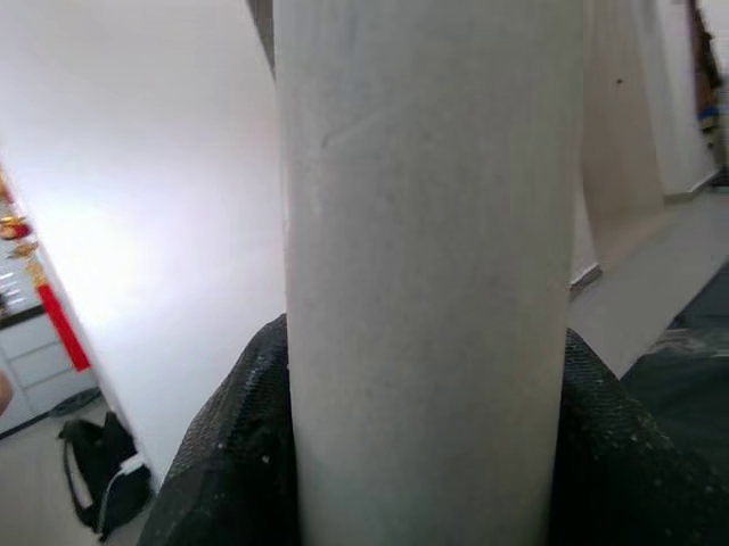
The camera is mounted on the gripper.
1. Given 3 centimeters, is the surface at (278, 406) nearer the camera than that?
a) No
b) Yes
a
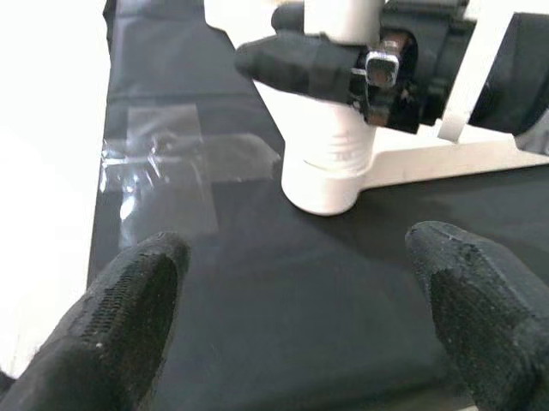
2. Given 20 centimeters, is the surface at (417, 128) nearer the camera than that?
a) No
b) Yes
b
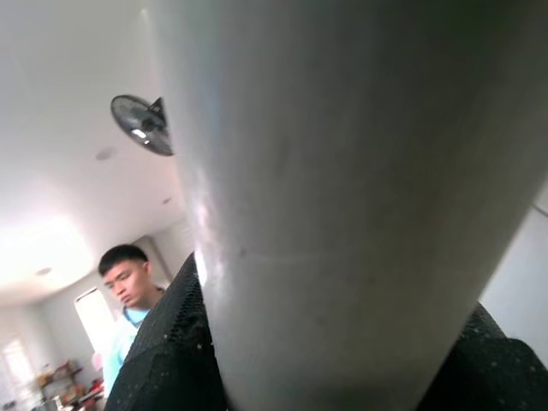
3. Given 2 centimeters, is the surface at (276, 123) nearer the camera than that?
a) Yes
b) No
b
